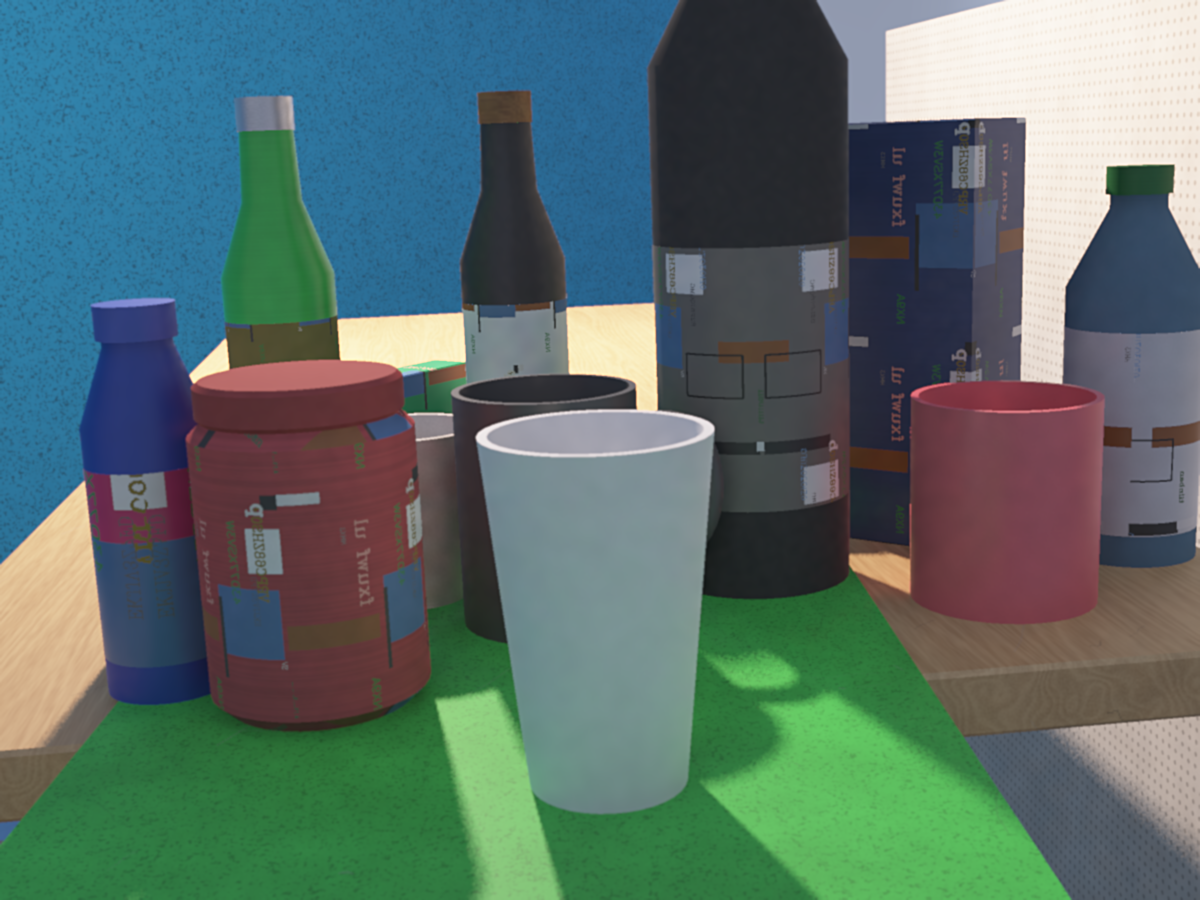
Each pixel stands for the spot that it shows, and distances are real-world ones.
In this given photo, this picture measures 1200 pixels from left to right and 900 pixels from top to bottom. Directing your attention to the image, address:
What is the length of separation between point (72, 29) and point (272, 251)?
2.737 metres

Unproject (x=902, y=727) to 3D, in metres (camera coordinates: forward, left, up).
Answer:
(0.499, -0.104, -0.095)

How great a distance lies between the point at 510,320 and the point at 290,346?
0.402ft

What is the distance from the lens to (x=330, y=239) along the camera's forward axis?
3806 millimetres

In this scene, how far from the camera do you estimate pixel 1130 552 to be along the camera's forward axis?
2.220ft

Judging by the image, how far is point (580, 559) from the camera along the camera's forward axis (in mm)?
419

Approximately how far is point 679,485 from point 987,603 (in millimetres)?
239

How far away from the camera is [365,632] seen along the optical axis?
50.9 centimetres

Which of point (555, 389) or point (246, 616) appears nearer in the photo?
point (246, 616)

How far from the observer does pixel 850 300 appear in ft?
2.360

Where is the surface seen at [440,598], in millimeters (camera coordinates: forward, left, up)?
(650, 71, -67)

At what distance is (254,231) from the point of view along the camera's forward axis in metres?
0.758

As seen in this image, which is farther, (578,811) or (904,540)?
(904,540)

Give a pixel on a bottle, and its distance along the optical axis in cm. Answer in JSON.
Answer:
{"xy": [1140, 368], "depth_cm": 65.8}

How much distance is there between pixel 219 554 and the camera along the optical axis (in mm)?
505

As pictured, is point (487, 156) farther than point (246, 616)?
Yes

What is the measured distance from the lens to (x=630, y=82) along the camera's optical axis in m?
4.731

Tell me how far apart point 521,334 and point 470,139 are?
11.436 ft
